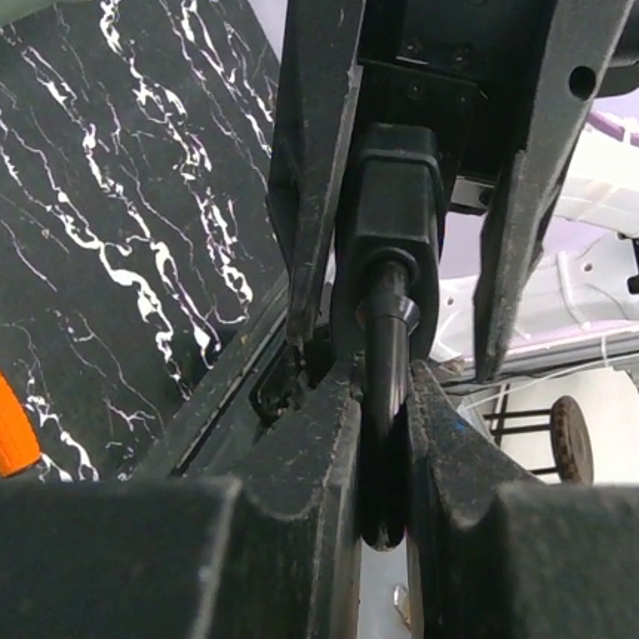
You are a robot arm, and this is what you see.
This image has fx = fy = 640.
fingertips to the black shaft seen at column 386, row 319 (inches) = 0.8
